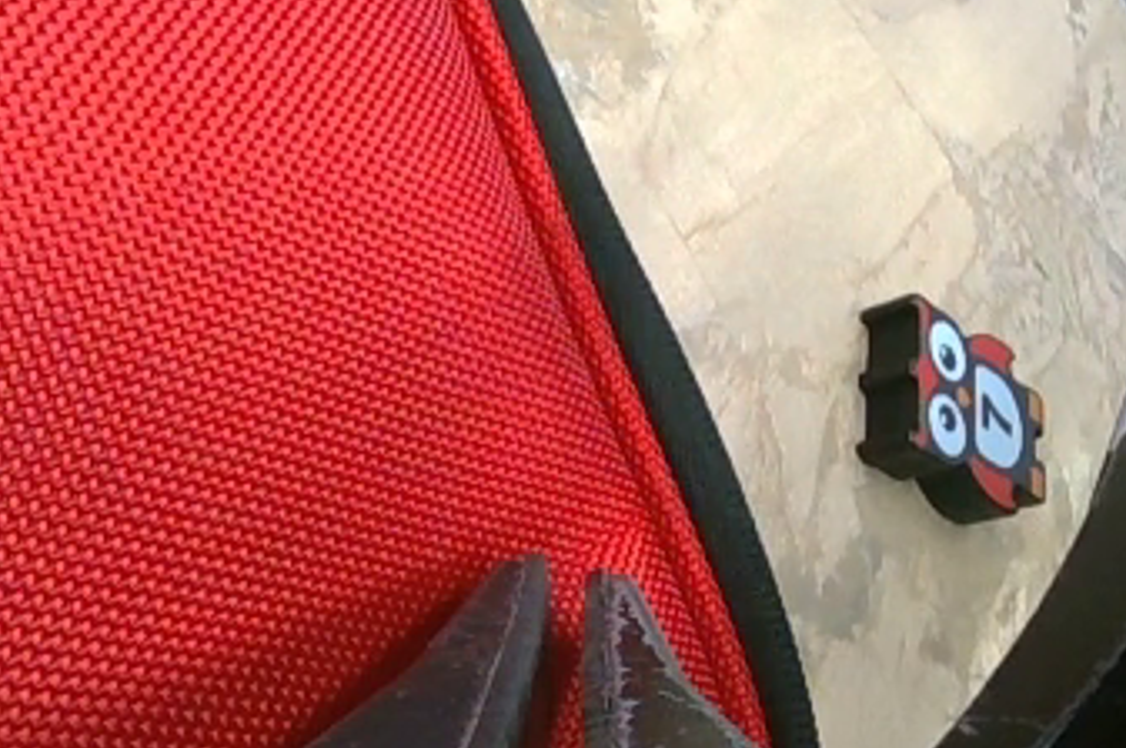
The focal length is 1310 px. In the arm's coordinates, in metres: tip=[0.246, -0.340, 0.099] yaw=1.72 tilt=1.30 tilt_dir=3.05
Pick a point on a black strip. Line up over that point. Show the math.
Black strip: pixel (653, 348)
Where the gripper would land: (561, 599)
Error right in the picture ≈ 0.012 m
Error up in the picture ≈ 0.034 m
Picture right, in the arm's axes = (cos(yaw), sin(yaw)) = (cos(1.72), sin(1.72)) = (-0.149, 0.989)
Picture up, in the arm's axes = (-sin(yaw), cos(yaw)) = (-0.989, -0.149)
Move = error right × picture right + error up × picture up = 0.012 × (-0.149, 0.989) + 0.034 × (-0.989, -0.149) = (-0.035, 0.007) m
Target = tip + move = (0.246, -0.340) + (-0.035, 0.007) = (0.211, -0.333) m
Distance to move = √((-0.035)² + 0.007²) = 0.036 m
Lined up to begin with (within 0.02 m)? 0.036 ≥ 0.02, so no
